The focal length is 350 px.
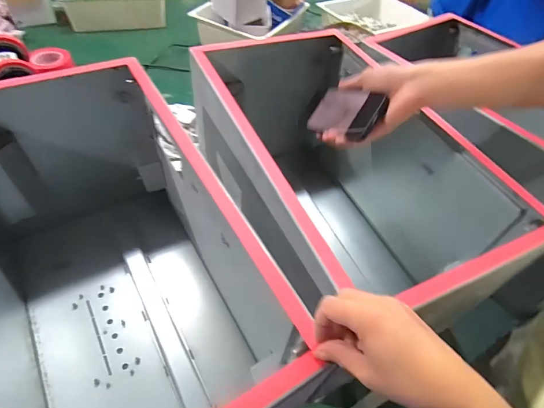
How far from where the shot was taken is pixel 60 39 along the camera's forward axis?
51.52 inches

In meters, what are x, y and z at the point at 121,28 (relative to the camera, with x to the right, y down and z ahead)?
(-0.574, -0.670, 1.337)

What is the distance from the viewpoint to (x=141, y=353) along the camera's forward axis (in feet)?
1.861

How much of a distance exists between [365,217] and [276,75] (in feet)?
1.194

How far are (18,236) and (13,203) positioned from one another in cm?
8.9

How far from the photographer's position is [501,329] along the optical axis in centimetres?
66.9

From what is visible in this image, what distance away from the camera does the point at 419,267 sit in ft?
2.134

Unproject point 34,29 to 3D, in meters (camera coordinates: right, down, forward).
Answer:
(-0.842, -0.619, 1.250)

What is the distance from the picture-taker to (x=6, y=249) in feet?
1.989

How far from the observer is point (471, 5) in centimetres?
84.6

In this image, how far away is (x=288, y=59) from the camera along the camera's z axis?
0.700 metres

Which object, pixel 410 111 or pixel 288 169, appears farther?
pixel 288 169

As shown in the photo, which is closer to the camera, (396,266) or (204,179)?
(204,179)

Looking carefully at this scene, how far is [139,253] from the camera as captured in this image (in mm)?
669

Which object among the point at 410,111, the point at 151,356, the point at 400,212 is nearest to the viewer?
the point at 410,111

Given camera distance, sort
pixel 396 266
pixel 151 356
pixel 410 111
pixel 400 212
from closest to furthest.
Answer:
pixel 410 111
pixel 151 356
pixel 400 212
pixel 396 266

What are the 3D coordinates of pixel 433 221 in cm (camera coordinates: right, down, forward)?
(27.9, 3.0, 59.3)

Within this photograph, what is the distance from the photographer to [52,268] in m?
0.669

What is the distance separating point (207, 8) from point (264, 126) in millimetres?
678

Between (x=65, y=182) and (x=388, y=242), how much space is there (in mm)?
658

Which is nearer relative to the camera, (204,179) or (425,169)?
(204,179)

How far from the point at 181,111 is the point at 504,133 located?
0.705 meters

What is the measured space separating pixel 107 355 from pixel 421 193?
589 millimetres
